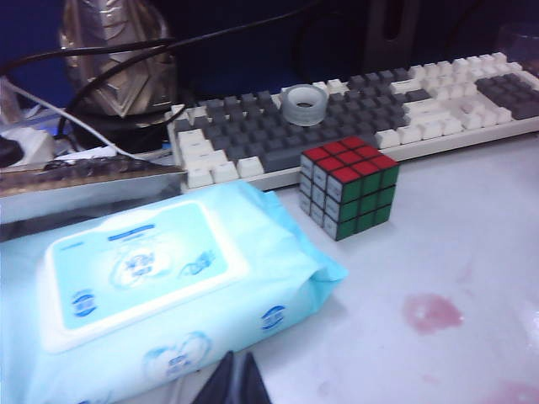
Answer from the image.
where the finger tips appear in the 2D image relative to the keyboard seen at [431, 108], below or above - below
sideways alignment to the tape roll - right 3.6 cm
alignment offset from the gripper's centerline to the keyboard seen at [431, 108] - right 17.4 cm, down 3.3 cm
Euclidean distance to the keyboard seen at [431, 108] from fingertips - 39.3 cm
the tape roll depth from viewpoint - 41.4 cm
